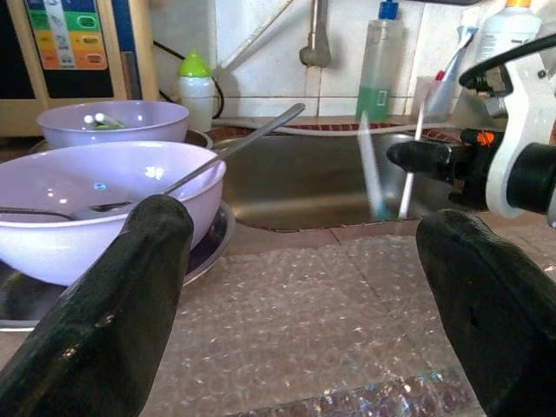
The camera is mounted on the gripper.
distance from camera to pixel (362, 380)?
About 0.170 meters.
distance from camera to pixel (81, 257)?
About 0.166 meters.
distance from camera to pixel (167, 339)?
About 0.082 meters.
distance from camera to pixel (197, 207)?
About 0.195 meters.
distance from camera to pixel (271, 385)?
About 0.166 meters.
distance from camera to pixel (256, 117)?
About 0.658 meters.
